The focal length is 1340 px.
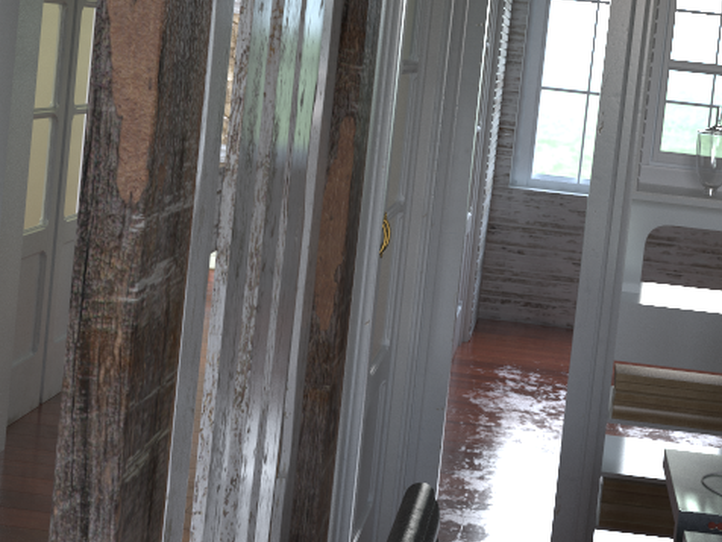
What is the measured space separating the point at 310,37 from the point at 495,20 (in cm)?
488

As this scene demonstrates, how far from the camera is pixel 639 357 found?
166 inches

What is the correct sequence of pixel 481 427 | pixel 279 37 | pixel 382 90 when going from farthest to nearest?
pixel 481 427, pixel 382 90, pixel 279 37

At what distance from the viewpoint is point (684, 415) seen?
4.20 meters

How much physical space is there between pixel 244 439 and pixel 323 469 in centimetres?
60

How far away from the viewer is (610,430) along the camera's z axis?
19.4 ft

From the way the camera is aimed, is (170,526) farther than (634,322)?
No

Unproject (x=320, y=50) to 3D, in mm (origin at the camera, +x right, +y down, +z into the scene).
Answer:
(-75, -403, 2460)

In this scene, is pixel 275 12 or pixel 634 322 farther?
pixel 634 322

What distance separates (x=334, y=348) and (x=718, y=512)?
2.71ft

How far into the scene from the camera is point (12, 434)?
5.21 metres

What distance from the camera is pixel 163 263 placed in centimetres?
145

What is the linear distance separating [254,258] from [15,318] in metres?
3.04

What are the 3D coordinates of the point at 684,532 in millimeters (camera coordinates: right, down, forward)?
(610, 491, 2544)

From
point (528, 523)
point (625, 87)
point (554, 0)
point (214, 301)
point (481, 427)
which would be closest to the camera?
point (214, 301)

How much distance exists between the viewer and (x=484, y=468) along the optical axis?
17.2 ft

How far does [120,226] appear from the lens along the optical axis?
53.7 inches

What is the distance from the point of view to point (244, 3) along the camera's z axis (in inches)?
73.0

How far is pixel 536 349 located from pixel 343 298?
475 cm

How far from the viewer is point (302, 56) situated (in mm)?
2234

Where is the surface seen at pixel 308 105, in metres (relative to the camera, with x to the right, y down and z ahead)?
(-0.09, -0.29, 2.34)

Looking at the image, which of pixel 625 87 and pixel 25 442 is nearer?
pixel 625 87

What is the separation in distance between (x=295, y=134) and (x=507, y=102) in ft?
18.8
